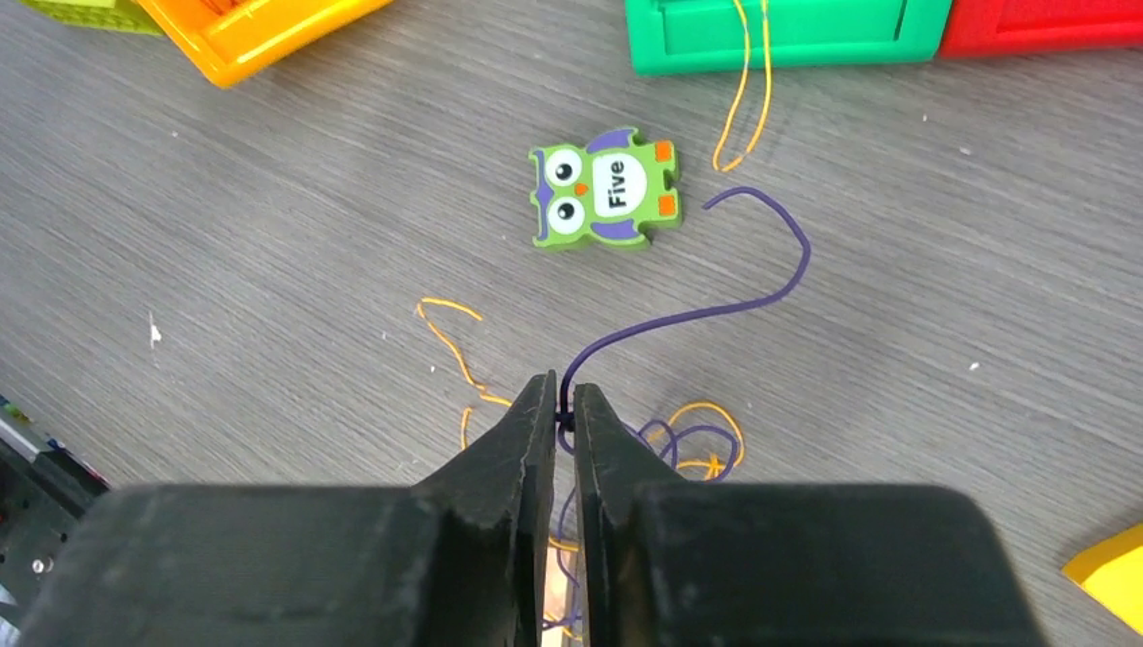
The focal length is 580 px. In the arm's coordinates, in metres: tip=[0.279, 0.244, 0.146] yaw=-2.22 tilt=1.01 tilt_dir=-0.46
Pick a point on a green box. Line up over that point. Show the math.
Green box: at (684, 33)
Going straight down, the gripper lands at: (648, 388)
Gap right in the image ~ 0.024 m
Gap up in the image ~ 0.147 m
Image right, in the arm's axes = (cos(yaw), sin(yaw)) = (cos(-2.22), sin(-2.22)) = (-0.605, -0.797)
Image up, in the arm's axes = (-sin(yaw), cos(yaw)) = (0.797, -0.605)
Move = gap right * image right + gap up * image up = 0.024 * (-0.605, -0.797) + 0.147 * (0.797, -0.605) = (0.103, -0.108) m
Goal = tip + move = (0.279, 0.244) + (0.103, -0.108) = (0.382, 0.136) m
Length of the move = sqrt(0.103**2 + (-0.108)**2) = 0.149 m
Lined up to begin with (within 0.02 m)? 0.149 >= 0.02, so no
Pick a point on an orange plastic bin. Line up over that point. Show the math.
Orange plastic bin: at (236, 34)
Going straight down, the gripper lands at: (648, 388)
Gap right in the image ~ -0.210 m
Gap up in the image ~ 0.187 m
Image right, in the arm's axes = (cos(yaw), sin(yaw)) = (cos(-2.22), sin(-2.22)) = (-0.605, -0.797)
Image up, in the arm's axes = (-sin(yaw), cos(yaw)) = (0.797, -0.605)
Move = gap right * image right + gap up * image up = -0.210 * (-0.605, -0.797) + 0.187 * (0.797, -0.605) = (0.276, 0.054) m
Goal = tip + move = (0.279, 0.244) + (0.276, 0.054) = (0.555, 0.298) m
Length of the move = sqrt(0.276**2 + 0.054**2) = 0.281 m
Lined up to begin with (within 0.02 m)? 0.281 >= 0.02, so no
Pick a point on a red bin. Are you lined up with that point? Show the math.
Red bin: at (998, 27)
Going straight down, the gripper lands at: (648, 388)
Gap right in the image ~ 0.138 m
Gap up in the image ~ 0.132 m
Image right, in the arm's axes = (cos(yaw), sin(yaw)) = (cos(-2.22), sin(-2.22)) = (-0.605, -0.797)
Image up, in the arm's axes = (-sin(yaw), cos(yaw)) = (0.797, -0.605)
Move = gap right * image right + gap up * image up = 0.138 * (-0.605, -0.797) + 0.132 * (0.797, -0.605) = (0.022, -0.190) m
Goal = tip + move = (0.279, 0.244) + (0.022, -0.190) = (0.301, 0.054) m
Length of the move = sqrt(0.022**2 + (-0.190)**2) = 0.191 m
Lined up (within 0.02 m)? 0.191 >= 0.02, so no
